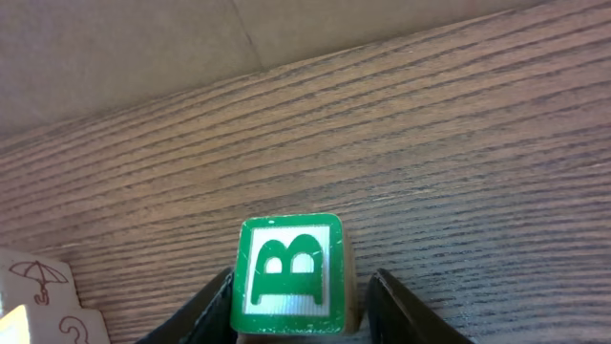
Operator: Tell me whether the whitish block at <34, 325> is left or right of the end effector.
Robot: Left.
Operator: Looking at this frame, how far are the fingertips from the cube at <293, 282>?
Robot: About 19mm.
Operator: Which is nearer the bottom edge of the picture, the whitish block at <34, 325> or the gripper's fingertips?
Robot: The whitish block at <34, 325>.
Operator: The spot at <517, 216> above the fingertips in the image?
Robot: Yes.
